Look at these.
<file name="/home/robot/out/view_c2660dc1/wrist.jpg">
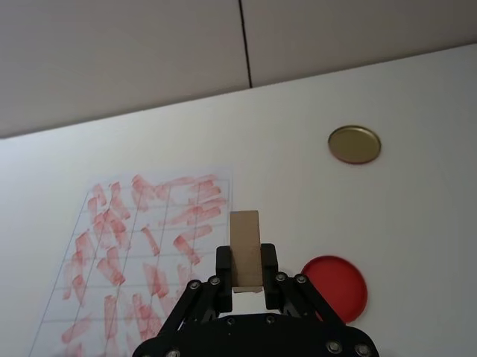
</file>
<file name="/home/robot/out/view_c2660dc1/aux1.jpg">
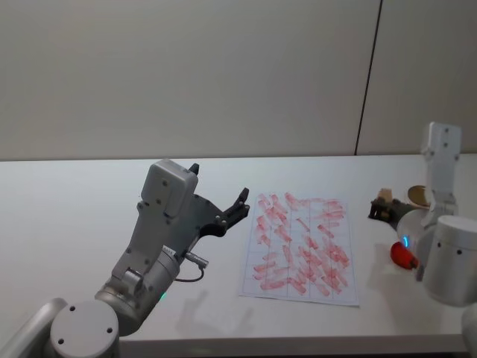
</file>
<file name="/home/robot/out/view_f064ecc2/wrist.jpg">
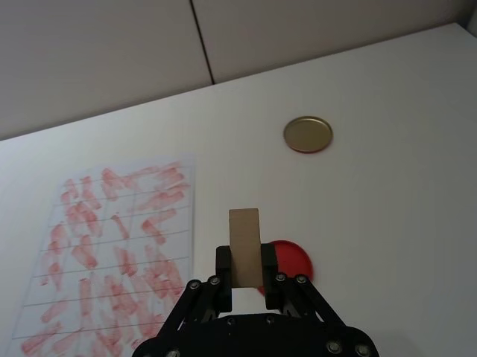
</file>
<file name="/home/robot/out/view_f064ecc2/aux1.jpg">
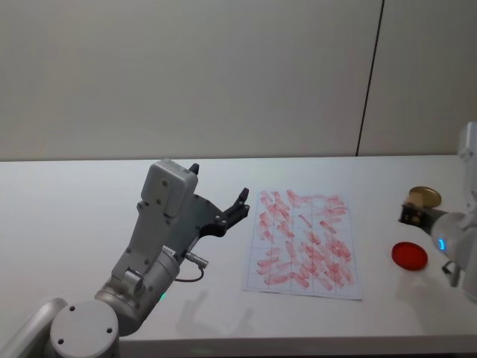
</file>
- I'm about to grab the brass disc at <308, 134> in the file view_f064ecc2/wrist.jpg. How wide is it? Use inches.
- 2.6 inches
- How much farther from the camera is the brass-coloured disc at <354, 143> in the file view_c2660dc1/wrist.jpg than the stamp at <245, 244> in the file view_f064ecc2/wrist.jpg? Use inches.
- 8.6 inches
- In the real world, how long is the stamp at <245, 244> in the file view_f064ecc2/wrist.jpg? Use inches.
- 1.7 inches
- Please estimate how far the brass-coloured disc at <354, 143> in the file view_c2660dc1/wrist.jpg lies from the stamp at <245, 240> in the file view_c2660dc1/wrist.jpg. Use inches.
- 11.2 inches
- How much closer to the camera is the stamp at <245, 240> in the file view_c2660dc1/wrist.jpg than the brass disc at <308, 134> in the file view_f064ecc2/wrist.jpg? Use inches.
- 9.6 inches
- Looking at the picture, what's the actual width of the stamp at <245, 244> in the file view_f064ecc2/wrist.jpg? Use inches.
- 0.7 inches
